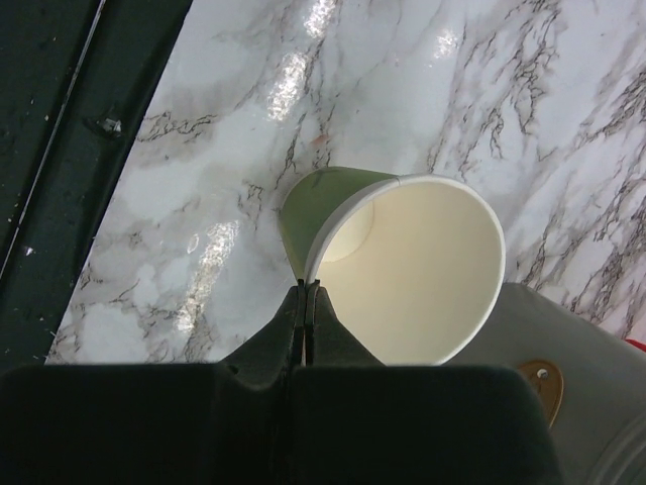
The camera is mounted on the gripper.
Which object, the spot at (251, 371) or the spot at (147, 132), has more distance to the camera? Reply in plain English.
The spot at (147, 132).
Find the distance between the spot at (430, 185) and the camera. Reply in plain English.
15.5 cm or so.
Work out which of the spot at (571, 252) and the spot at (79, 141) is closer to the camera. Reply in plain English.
Going with the spot at (79, 141).
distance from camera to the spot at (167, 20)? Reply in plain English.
Roughly 19.7 cm from the viewpoint.
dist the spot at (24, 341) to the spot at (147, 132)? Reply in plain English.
Roughly 13.9 cm in a straight line.
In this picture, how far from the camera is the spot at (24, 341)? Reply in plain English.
Estimated at 22.3 cm.
